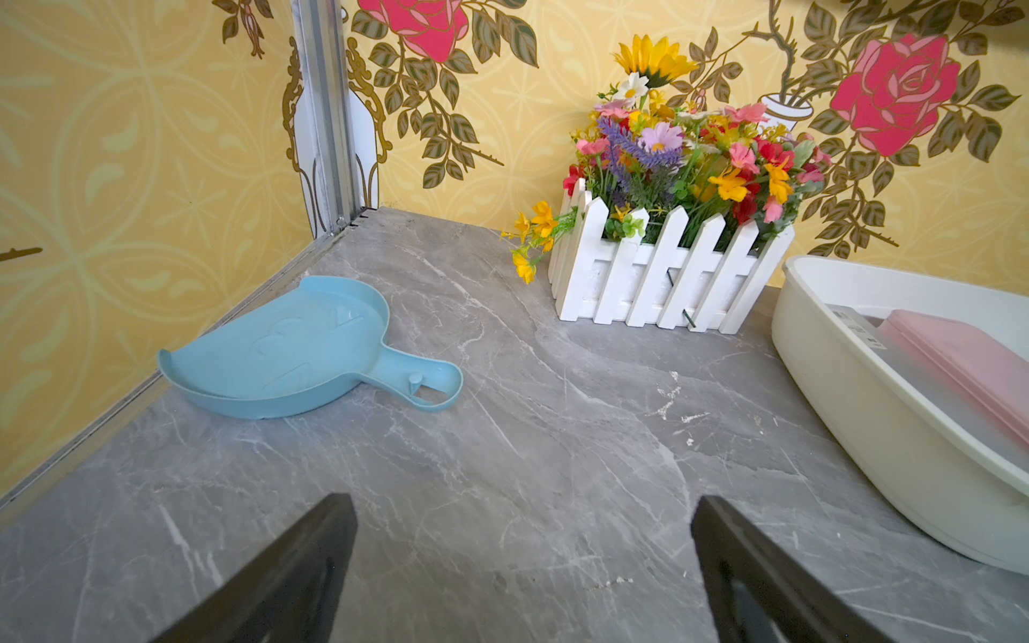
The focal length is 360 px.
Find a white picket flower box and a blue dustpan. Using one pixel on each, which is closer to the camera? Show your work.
White picket flower box: pixel (630, 282), depth ≈ 34.9 cm
Blue dustpan: pixel (269, 367), depth ≈ 26.1 cm
Comparison: 26.1 < 34.9
Closer to the camera: blue dustpan
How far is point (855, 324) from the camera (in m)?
0.346
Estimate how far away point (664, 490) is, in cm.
23.7
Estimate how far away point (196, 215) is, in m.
0.312
